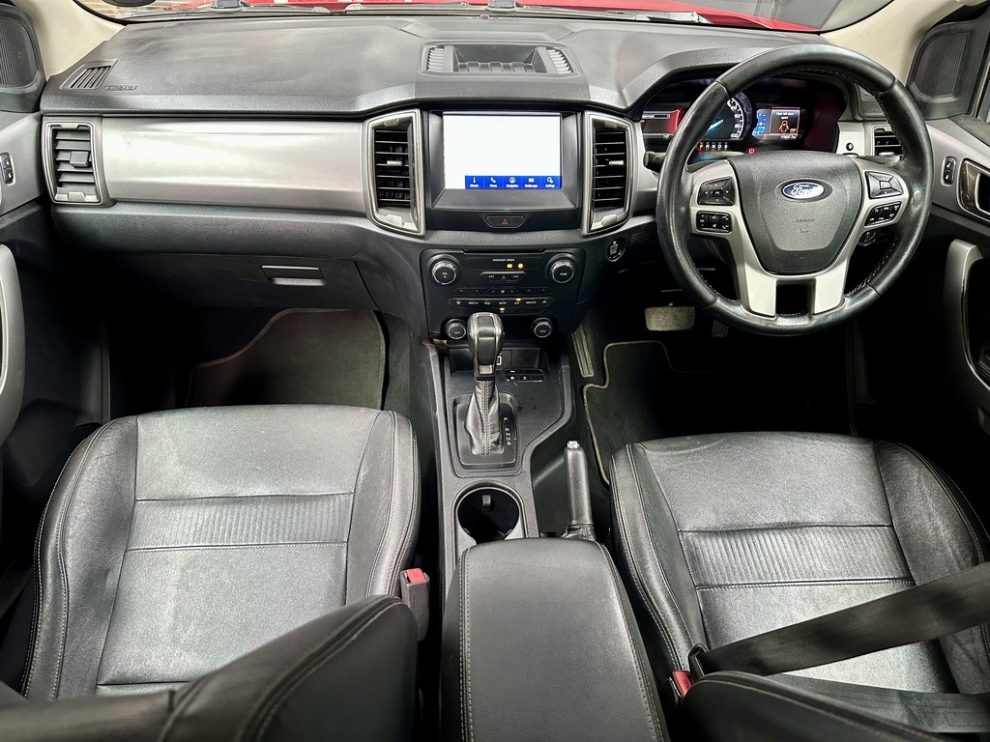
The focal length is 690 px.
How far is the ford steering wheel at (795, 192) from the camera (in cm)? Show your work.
Edges: (797, 44), (797, 334)
Actual size ~ 40.5 cm
Apparent size = 334 - 44 = 290 px
Depth = focal length * actual size / apparent size = 690 * 40.5 / 290 = 96.4 cm
